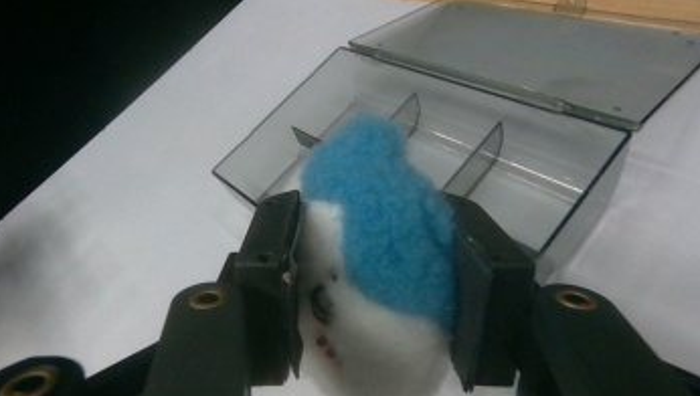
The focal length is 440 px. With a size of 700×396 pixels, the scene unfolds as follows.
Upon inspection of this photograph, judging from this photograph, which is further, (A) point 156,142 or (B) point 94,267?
(A) point 156,142

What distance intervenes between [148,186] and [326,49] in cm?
19.1

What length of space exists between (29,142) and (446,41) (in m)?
0.408

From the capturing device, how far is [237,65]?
418 millimetres

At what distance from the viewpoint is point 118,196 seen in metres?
0.358

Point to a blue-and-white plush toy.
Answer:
[379,267]

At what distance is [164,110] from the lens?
0.415 m

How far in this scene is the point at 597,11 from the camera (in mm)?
301

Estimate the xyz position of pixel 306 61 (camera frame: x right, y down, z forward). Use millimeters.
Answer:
(-38, -119, 382)

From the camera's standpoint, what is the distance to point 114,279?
11.92 inches

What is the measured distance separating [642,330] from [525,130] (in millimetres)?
122

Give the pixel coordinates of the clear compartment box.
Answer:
(541, 180)

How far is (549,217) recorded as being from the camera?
22.9cm

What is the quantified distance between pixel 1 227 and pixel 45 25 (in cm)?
20.1

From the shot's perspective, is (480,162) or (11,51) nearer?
(480,162)

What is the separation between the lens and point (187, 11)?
20.29 inches

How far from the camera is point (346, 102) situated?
320mm

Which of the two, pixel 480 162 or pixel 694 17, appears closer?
pixel 480 162

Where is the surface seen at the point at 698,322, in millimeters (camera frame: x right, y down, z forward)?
(139, 50, 184)
